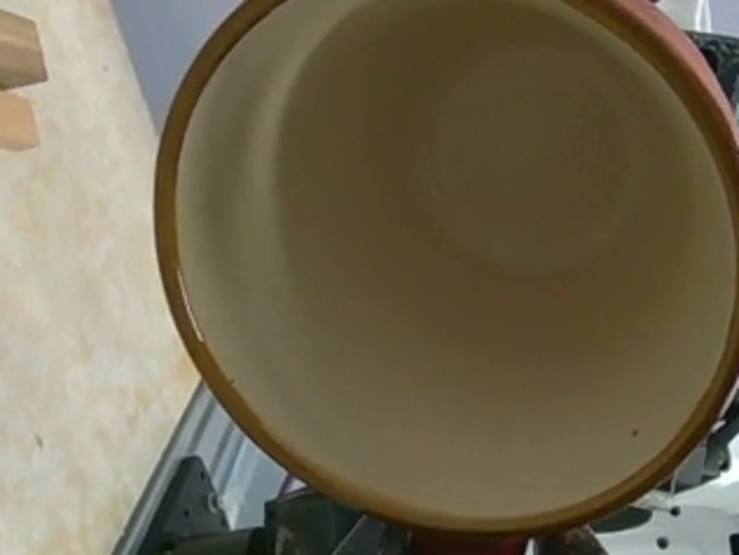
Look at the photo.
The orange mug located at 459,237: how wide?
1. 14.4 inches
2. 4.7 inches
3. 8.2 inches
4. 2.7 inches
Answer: 4
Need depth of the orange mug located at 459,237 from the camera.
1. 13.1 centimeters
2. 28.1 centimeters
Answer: 1
